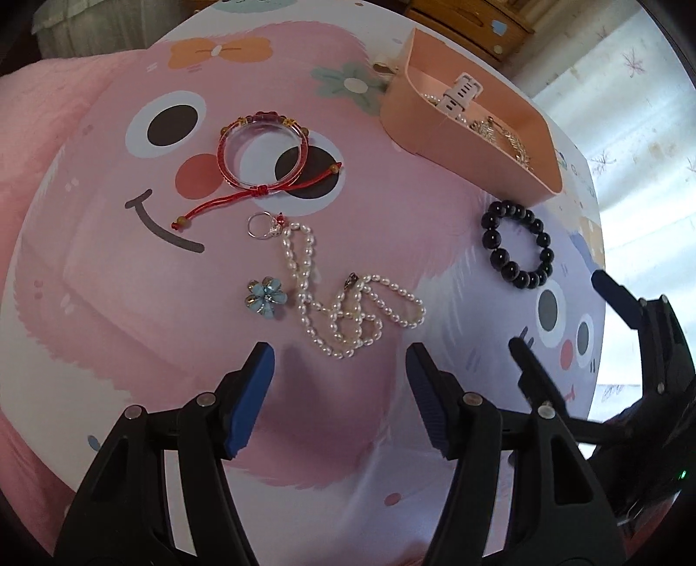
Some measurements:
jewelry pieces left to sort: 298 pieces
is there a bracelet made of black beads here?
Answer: yes, there is
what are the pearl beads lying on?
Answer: a table with a cartoon-print cover
Distance of the blue flower charm at (265,296) from camera < 21 cm? (yes/no)
Answer: Yes
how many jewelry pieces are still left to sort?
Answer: 298 pieces
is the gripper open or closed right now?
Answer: the gripper is open.
